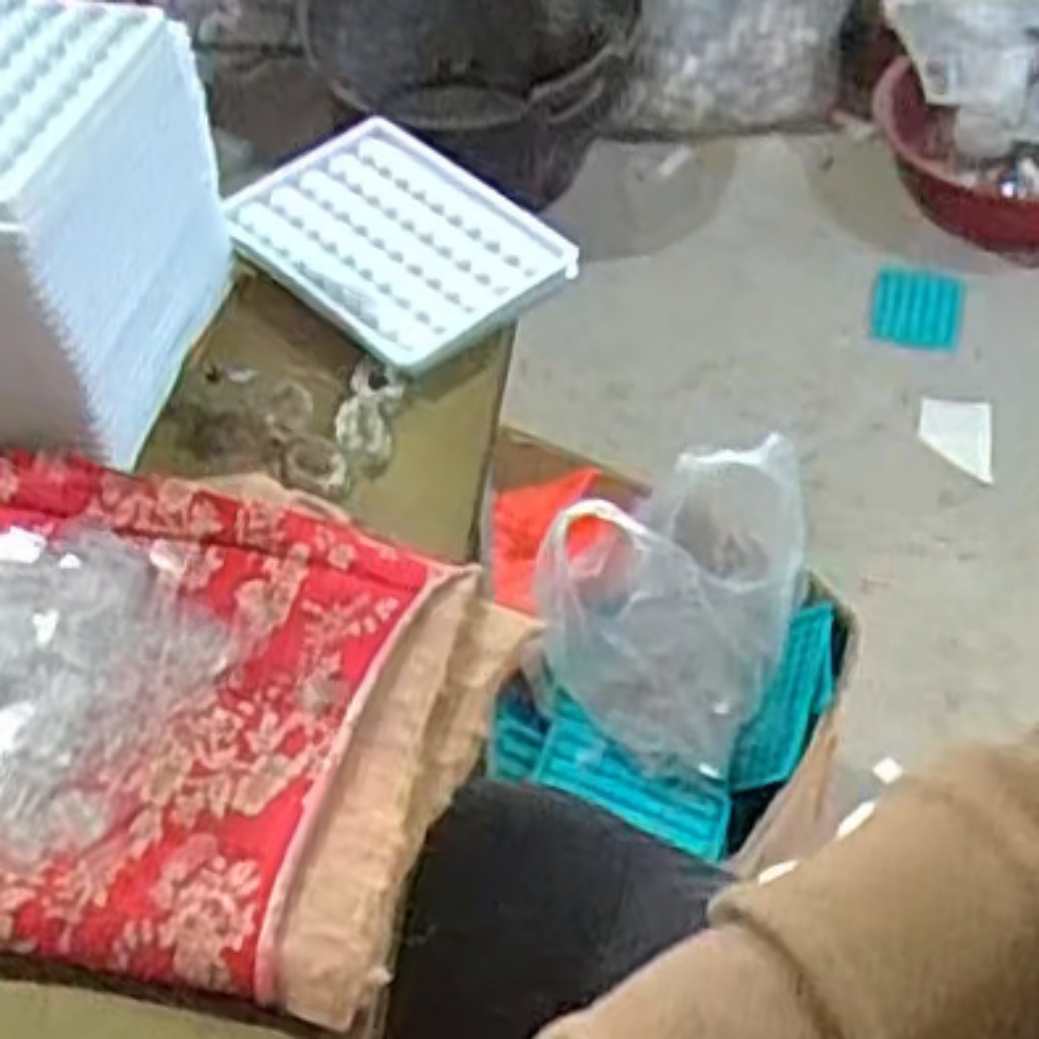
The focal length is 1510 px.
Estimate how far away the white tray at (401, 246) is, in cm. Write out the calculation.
Edge pixels: (224, 203), (578, 271)
Real span: about 14.7 cm
Span in the image = sqrt((578 - 224)^2 + (271 - 203)^2) = 360 px
Depth = focal length * real span / span in the image = 1510 * 14.7 / 360 = 61.7 cm
